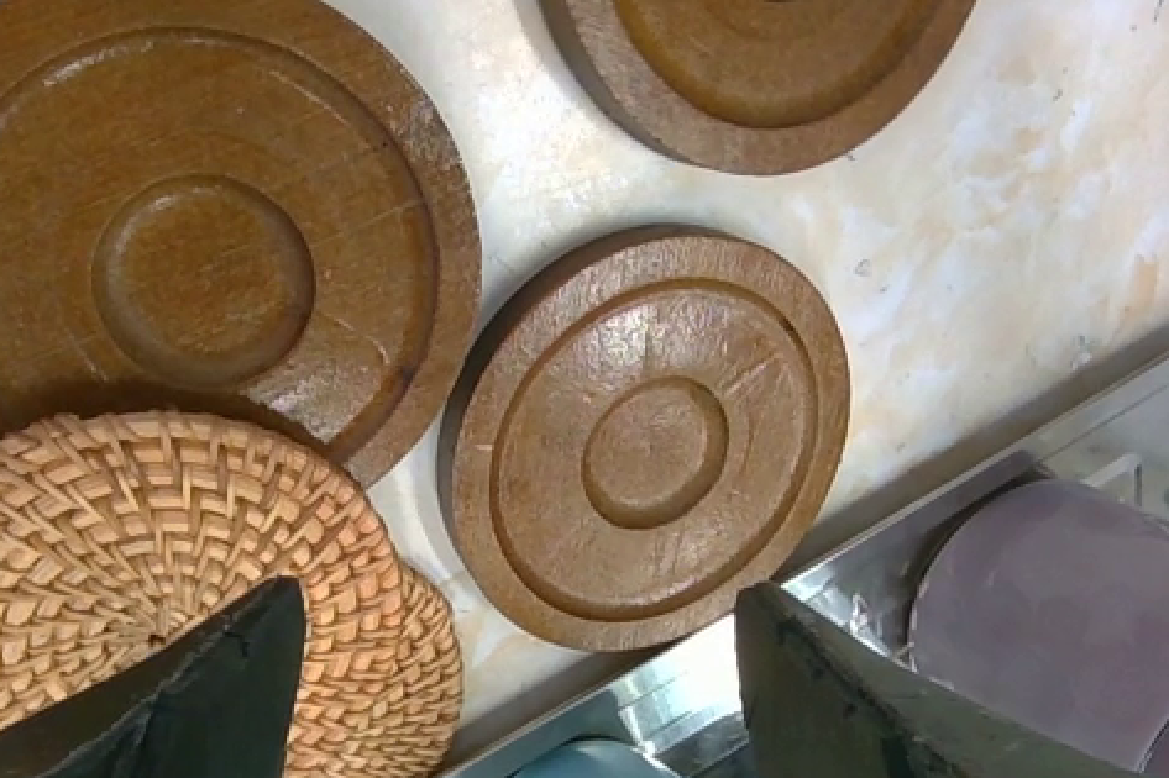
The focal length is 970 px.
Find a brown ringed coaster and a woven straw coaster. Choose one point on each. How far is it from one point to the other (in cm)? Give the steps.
Brown ringed coaster: pixel (646, 423), depth ≈ 23.6 cm
Woven straw coaster: pixel (65, 552), depth ≈ 18.4 cm
Gap in the image plane ≈ 12.1 cm
Depth gap = 23.6 − 18.4 = 5.2 cm
Distance = √(gap in the image plane² + depth gap²) = √(12.1² + 5.2²) = 13.2 cm
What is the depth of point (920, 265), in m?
0.254
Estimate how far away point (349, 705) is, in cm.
22.8
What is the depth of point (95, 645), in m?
0.197
